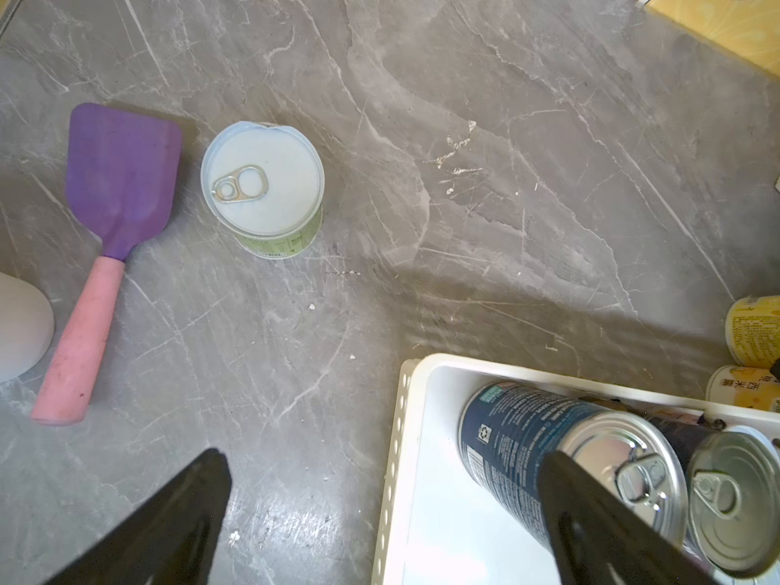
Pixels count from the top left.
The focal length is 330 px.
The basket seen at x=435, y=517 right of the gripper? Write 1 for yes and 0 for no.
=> 1
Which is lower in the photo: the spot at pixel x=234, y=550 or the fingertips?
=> In the photo, the spot at pixel x=234, y=550 appears lower than the fingertips.
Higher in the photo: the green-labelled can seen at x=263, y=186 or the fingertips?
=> In the photo, the green-labelled can seen at x=263, y=186 appears higher than the fingertips.
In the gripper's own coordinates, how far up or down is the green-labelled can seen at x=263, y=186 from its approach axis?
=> The gripper should go 4.5 centimetres up.
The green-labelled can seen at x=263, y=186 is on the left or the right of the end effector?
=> Left, no doubt.
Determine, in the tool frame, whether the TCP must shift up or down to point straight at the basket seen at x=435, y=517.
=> Shift down.
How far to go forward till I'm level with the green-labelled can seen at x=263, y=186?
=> Close to 15.2 centimetres.
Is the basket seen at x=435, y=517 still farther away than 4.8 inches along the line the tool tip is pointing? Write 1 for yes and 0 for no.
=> 0
